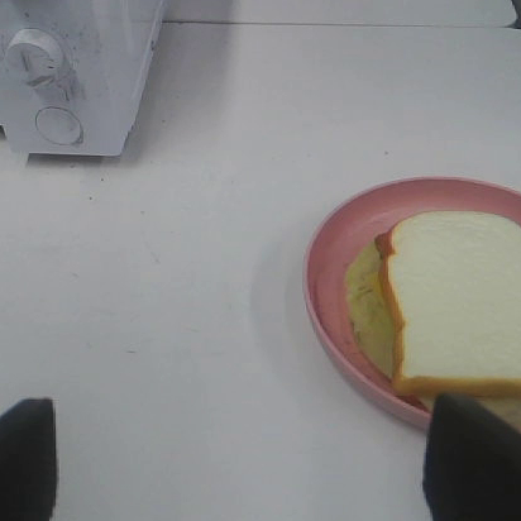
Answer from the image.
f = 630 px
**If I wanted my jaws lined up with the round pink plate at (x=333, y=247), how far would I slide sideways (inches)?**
Centering the tool tip on the round pink plate at (x=333, y=247) calls for a sideways translation of 2.9 inches right.

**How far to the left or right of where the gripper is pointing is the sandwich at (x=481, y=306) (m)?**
To line the gripper up with the sandwich at (x=481, y=306), it needs to move 0.146 meters right.

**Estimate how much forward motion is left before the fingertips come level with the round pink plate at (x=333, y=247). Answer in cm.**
Projected onto the approach axis, the distance from the fingertips to the round pink plate at (x=333, y=247) comes to 32.9 centimeters.

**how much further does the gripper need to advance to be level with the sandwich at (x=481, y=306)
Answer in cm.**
The gripper's remaining advance to be level with the sandwich at (x=481, y=306) is 23.8 centimeters.

